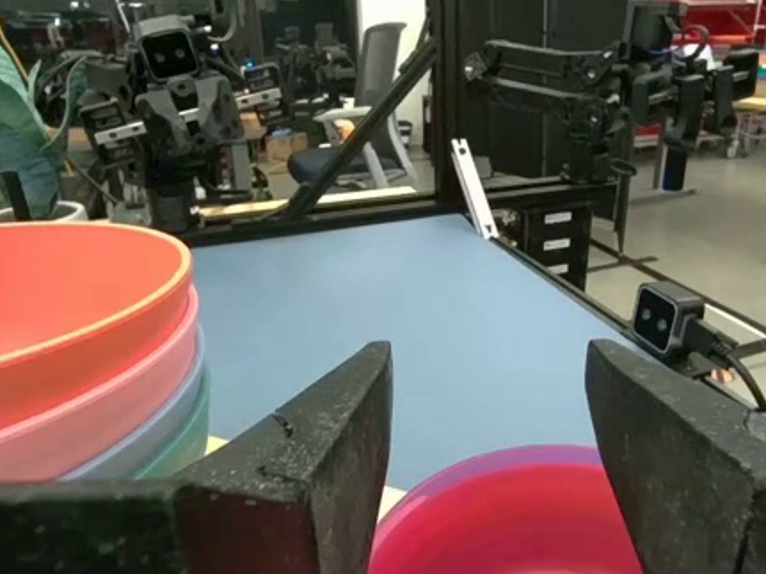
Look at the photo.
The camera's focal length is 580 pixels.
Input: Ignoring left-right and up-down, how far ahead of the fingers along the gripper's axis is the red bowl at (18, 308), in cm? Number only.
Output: 13.4
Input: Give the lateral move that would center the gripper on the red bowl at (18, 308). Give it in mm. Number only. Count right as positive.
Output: -196
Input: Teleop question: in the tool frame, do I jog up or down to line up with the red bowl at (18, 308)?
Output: down
